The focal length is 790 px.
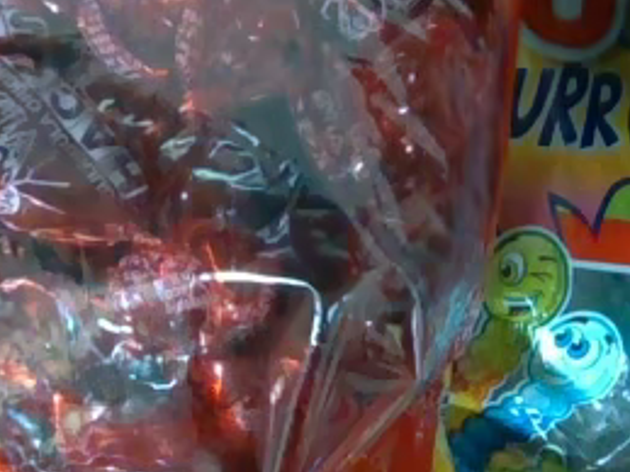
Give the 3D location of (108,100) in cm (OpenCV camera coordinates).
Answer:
(-2.6, -1.7, 9.7)

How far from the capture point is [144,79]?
0.097 meters

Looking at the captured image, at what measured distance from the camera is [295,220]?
0.098 metres

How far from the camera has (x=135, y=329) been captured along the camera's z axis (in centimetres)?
9.7

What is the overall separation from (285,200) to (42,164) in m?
0.031

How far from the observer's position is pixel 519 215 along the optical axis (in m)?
0.151

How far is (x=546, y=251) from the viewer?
15.1cm

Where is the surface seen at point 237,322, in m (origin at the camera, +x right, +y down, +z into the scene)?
(-0.010, 0.011, 0.095)

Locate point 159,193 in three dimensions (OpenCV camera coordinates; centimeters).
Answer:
(-1.9, -0.5, 9.7)

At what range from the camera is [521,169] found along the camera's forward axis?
0.496 feet

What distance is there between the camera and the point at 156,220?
9.7cm

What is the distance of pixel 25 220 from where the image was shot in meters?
0.097

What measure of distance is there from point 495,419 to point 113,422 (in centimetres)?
8.7

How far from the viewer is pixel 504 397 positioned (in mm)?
157

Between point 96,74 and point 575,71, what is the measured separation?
0.303 ft
